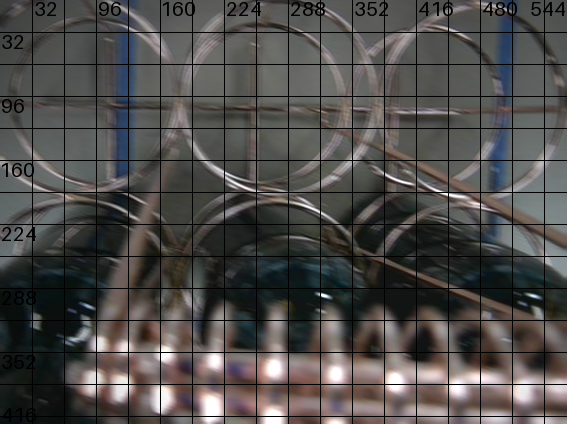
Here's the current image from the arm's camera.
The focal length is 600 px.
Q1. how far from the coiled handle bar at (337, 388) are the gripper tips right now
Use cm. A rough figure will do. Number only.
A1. 4

